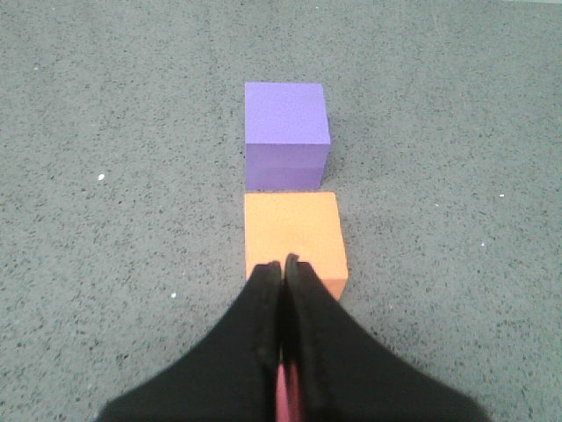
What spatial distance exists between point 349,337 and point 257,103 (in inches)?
10.36

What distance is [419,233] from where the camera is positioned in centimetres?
34.0

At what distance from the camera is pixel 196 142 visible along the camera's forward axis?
14.74 inches

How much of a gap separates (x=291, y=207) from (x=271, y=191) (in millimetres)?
82

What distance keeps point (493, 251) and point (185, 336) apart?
0.238 m

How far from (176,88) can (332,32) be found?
182 mm

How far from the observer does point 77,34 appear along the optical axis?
440 millimetres

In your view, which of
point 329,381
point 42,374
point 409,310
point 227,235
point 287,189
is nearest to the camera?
point 329,381

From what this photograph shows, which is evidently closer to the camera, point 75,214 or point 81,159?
point 75,214

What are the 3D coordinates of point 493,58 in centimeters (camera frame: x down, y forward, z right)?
(-14.2, 46.3, 22.6)

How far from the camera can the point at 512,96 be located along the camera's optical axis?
1.419ft

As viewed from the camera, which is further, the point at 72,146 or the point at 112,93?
the point at 112,93

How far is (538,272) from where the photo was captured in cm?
32.8

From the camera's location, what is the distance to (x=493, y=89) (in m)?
0.437

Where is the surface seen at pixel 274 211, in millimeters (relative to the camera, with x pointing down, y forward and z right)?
(13, 270, -5)

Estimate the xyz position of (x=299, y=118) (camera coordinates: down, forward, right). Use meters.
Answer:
(-0.054, 0.317, 0.013)

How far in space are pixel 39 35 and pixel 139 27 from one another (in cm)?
9.8

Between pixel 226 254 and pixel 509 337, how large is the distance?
0.206m

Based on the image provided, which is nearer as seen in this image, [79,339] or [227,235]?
[79,339]

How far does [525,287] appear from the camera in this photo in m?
0.320

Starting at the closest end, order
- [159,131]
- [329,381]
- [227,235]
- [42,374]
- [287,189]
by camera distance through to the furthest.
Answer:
[329,381] → [42,374] → [227,235] → [287,189] → [159,131]

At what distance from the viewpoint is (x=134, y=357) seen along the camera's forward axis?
27.6cm

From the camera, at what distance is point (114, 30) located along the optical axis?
0.448 m
